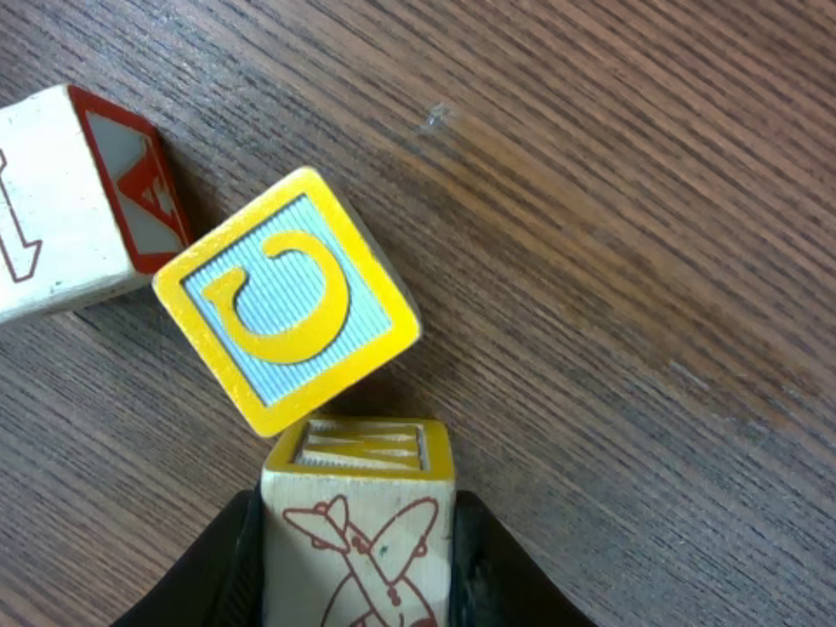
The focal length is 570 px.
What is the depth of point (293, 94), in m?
0.106
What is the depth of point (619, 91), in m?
0.101
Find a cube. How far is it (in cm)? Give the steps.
Position in the image: (37, 185)
Edge pixels: (7, 107), (84, 303)
Apparent span = sqrt((84 - 7)^2 + (303 - 107)^2) = 211 px
True span ≈ 3.0 cm
Depth = focal length * true span / apparent span = 570 * 3.0 / 211 = 8.1 cm
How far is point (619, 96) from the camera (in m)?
0.101
